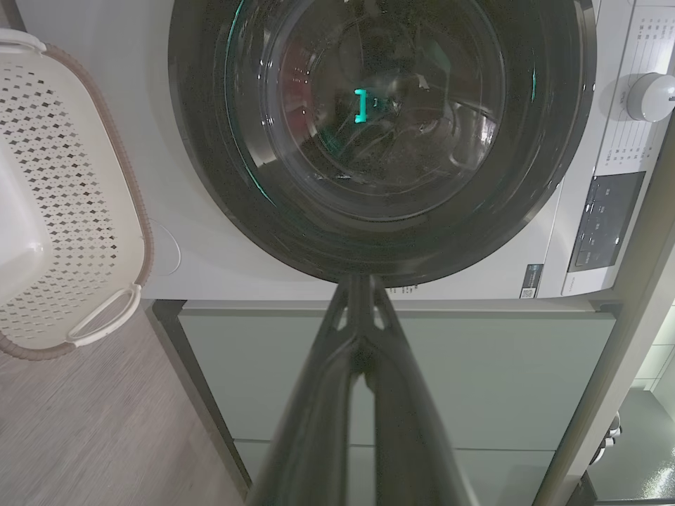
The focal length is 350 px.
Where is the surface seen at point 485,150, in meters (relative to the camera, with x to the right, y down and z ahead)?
(0.191, -0.134, 0.425)

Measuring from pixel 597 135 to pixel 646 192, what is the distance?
13.0 cm

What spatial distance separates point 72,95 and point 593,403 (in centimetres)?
98.5

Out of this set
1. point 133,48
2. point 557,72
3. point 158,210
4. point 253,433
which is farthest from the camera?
point 253,433

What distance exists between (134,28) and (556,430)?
1.024m

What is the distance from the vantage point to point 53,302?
0.434 metres

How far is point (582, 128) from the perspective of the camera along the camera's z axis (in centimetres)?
37.2

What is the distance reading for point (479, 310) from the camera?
1.844 feet

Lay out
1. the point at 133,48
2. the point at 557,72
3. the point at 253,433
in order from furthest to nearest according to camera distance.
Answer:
the point at 253,433, the point at 133,48, the point at 557,72

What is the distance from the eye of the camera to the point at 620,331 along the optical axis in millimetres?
545

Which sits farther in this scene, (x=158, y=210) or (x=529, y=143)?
(x=158, y=210)

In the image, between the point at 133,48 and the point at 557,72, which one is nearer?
the point at 557,72

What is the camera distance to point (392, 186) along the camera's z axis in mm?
483

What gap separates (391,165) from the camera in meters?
0.473

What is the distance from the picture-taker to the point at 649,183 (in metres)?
0.423

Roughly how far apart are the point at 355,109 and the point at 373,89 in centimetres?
3.5

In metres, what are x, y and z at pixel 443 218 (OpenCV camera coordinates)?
(0.145, -0.047, 0.461)

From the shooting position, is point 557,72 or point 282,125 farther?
point 282,125

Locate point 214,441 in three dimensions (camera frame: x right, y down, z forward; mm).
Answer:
(-347, 534, 1013)

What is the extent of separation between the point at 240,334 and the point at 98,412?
10.24 inches

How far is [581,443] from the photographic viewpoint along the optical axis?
0.681 m

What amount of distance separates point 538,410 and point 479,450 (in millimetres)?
195

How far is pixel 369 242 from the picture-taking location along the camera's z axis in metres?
0.491
